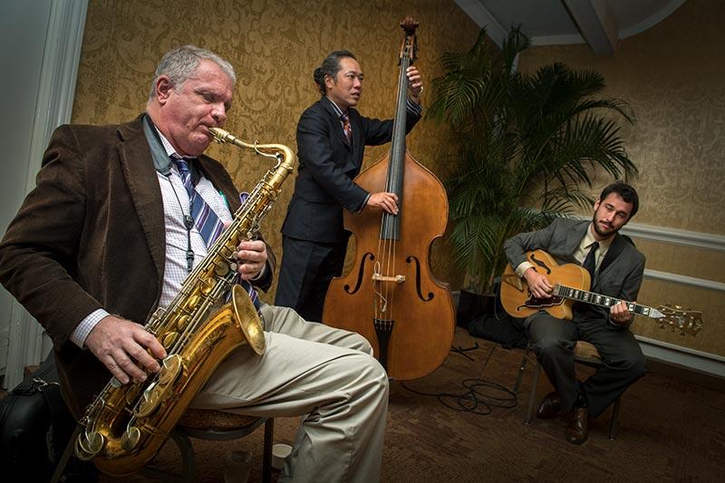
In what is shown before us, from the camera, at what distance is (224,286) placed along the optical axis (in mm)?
1369

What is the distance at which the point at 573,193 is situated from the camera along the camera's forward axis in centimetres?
466

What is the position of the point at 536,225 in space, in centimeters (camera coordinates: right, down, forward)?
(144, -14, 422)

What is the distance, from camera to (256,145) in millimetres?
1513

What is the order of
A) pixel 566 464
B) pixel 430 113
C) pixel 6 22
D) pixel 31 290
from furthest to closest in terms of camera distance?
1. pixel 430 113
2. pixel 566 464
3. pixel 6 22
4. pixel 31 290

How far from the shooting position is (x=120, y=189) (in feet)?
3.99

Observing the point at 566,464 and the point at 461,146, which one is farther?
the point at 461,146

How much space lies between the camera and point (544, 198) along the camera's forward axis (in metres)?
4.78

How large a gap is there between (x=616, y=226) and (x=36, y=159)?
2640 millimetres

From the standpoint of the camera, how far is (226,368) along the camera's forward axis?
122cm

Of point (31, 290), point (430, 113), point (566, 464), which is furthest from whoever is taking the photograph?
point (430, 113)

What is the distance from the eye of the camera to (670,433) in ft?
8.79

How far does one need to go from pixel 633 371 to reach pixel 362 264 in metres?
1.41

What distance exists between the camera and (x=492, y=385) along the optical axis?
302 cm

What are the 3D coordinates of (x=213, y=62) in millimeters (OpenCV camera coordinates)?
(-421, -504, 1435)

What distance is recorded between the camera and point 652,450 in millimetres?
2439

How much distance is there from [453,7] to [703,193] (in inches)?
99.9

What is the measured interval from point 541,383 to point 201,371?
258cm

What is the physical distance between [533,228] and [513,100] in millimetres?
1071

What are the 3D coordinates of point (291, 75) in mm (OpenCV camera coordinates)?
(-396, -923, 2830)

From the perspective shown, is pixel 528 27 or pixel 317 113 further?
pixel 528 27

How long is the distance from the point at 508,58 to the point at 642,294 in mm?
2262

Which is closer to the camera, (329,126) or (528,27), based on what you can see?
(329,126)
